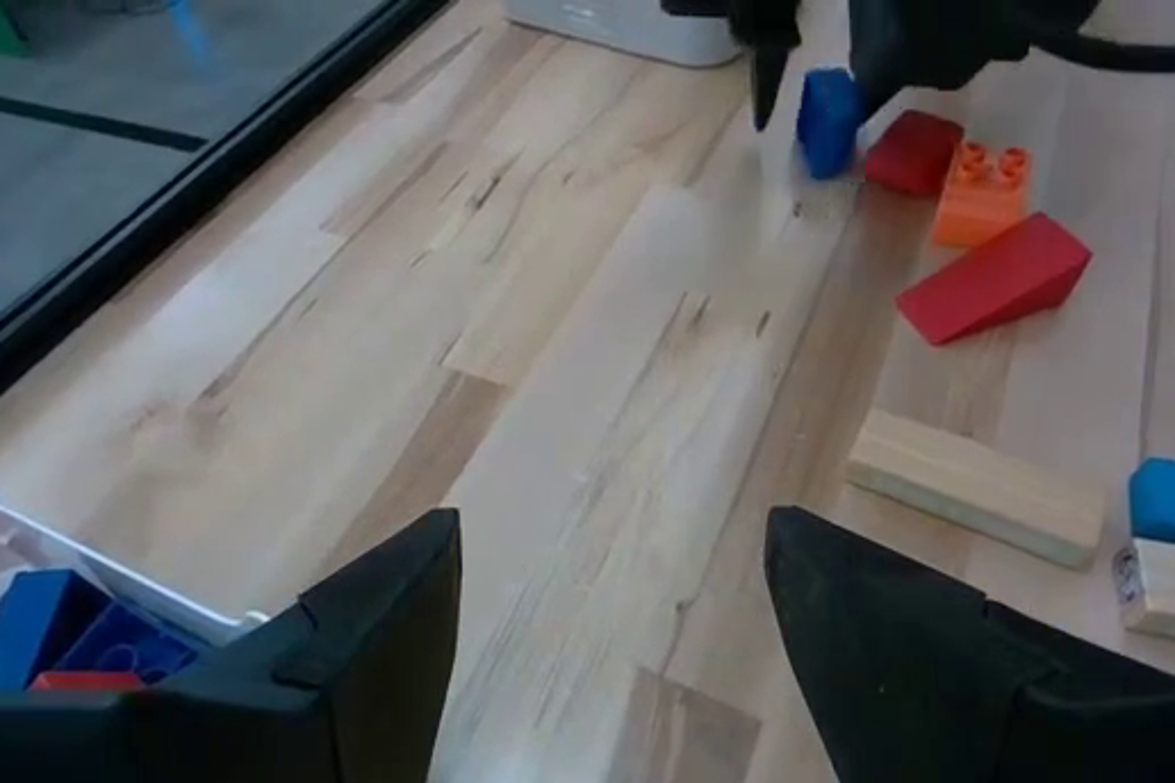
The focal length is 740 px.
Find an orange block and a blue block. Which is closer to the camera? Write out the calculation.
Orange block: at (984, 194), depth ≈ 31.5 cm
Blue block: at (827, 121), depth ≈ 35.0 cm
Depths: 31.5 < 35.0
Closer to the camera: orange block
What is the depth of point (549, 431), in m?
0.291
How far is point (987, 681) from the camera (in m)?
0.061
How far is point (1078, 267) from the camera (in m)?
0.280
